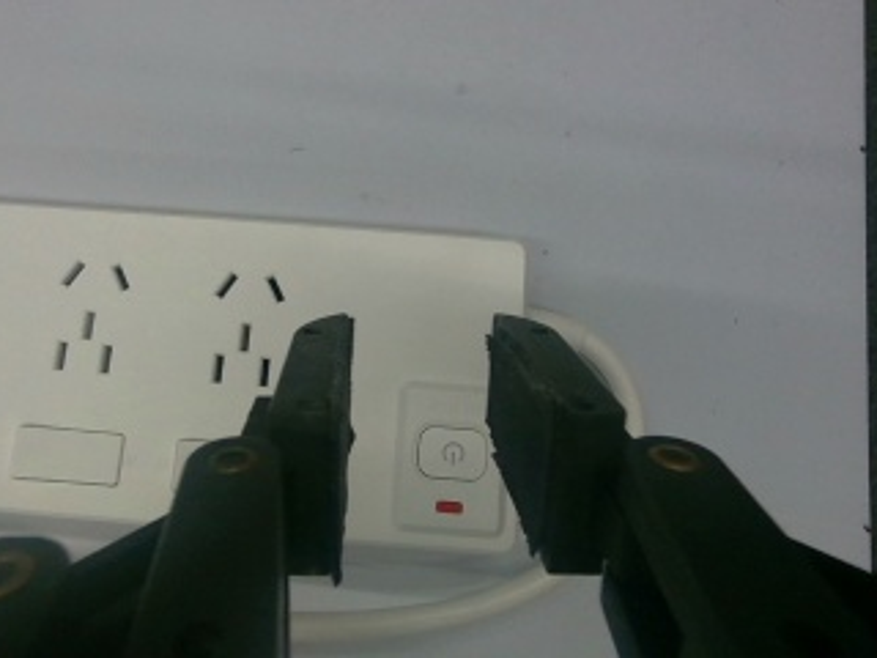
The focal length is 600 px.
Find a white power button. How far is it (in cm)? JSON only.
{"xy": [453, 448], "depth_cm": 15.4}
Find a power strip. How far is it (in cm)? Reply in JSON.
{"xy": [34, 344], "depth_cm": 16.2}
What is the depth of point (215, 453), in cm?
7.5
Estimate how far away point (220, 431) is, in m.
0.157
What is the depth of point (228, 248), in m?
0.167
